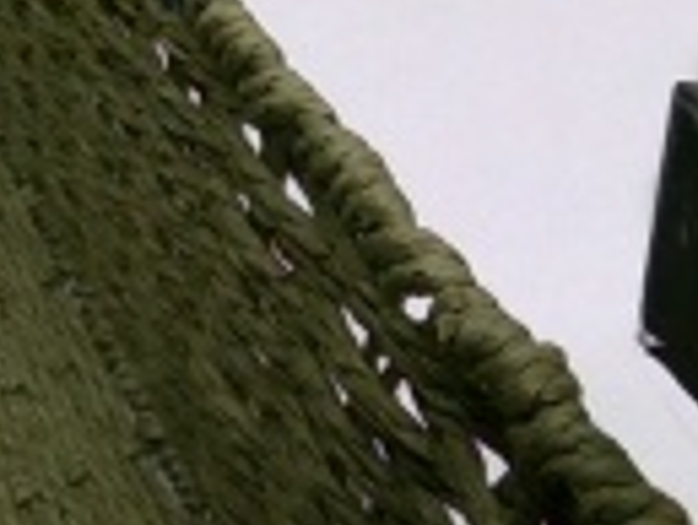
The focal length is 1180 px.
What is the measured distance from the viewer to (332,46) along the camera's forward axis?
33.3 cm

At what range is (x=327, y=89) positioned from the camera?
12.67 inches

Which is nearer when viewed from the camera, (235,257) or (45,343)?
(235,257)

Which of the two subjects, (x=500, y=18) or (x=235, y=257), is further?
(x=500, y=18)

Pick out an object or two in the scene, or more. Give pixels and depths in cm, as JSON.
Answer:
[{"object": "basket wall", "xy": [202, 35], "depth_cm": 15.2}]

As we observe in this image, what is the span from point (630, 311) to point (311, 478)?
0.138 metres

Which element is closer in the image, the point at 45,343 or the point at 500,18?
the point at 45,343

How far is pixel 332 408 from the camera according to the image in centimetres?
15.1

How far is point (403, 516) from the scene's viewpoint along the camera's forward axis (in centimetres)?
14.3

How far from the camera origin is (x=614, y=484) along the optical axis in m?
0.109

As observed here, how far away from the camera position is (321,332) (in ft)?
0.485

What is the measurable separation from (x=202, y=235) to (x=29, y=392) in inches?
3.28

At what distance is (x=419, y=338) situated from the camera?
12.7cm

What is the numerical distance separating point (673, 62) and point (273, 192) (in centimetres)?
22.8

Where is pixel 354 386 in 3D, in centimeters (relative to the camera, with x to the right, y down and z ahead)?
(0.0, 1.5, 14.4)

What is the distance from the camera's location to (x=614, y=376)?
0.270 m

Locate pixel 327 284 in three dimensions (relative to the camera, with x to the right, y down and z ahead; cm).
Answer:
(-0.3, 0.2, 14.3)

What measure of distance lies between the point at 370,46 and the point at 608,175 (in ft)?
0.248
